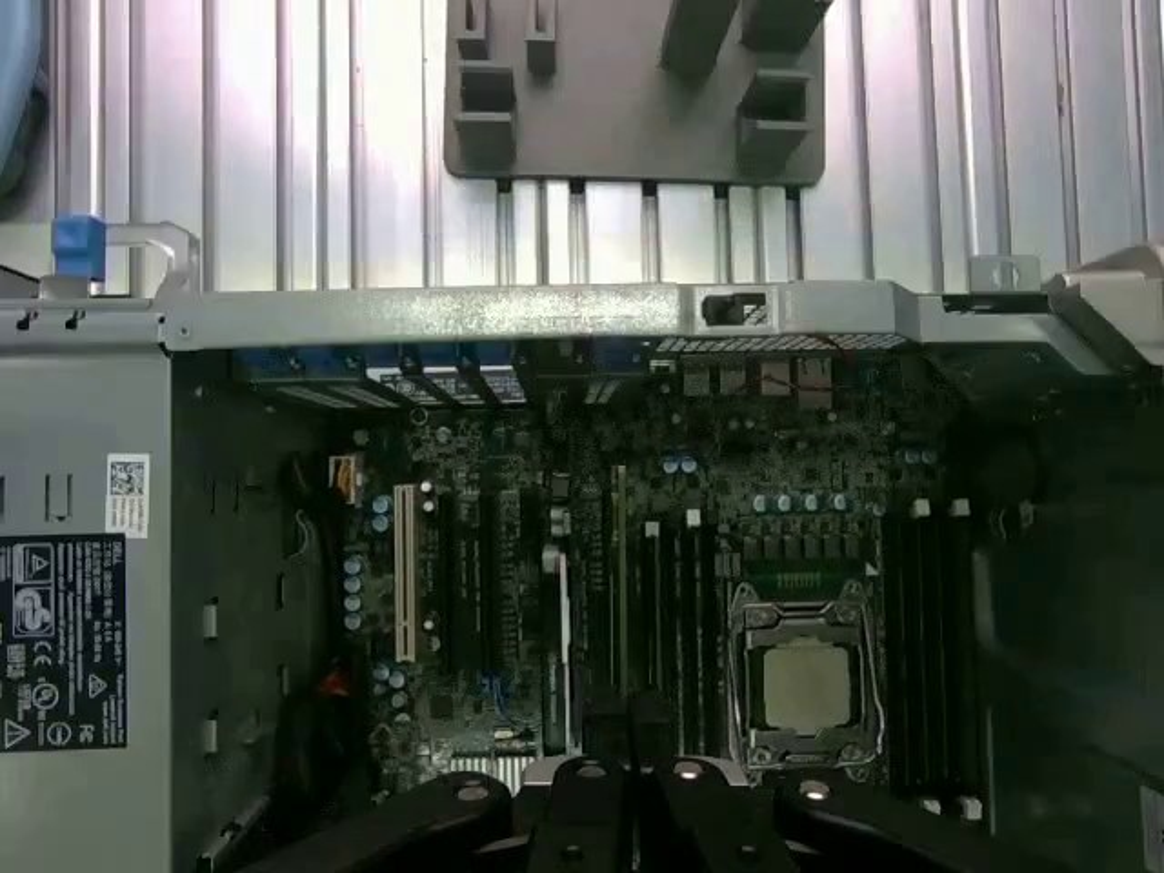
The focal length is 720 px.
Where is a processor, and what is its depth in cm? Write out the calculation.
Location: (812, 684)
Endpoints: (806, 639), (806, 733)
Size in the image = 733 - 639 = 94 px
Actual size ≈ 4.7 cm
Depth = focal length * actual size / size in the image = 720 * 4.7 / 94 = 36.0 cm
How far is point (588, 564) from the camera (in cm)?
36.5
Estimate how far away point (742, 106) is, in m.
0.383
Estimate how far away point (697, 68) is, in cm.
39.2
